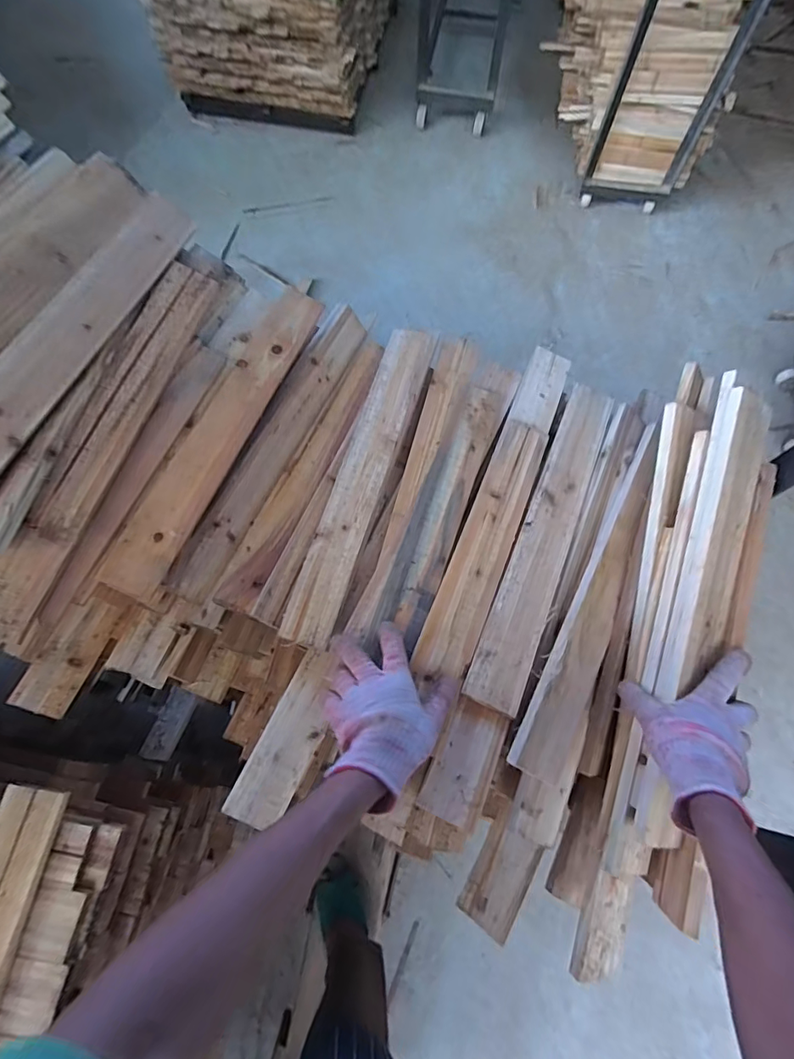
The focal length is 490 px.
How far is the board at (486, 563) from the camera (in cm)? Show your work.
Opposite edges: (533, 428), (435, 673)
Actual span ~ 32.9 cm
Span in the image = sqrt((533 - 435)**2 + (673 - 428)**2) = 264 px
Distance = focal length * actual span / span in the image = 490 * 32.9 / 264 = 61.1 cm
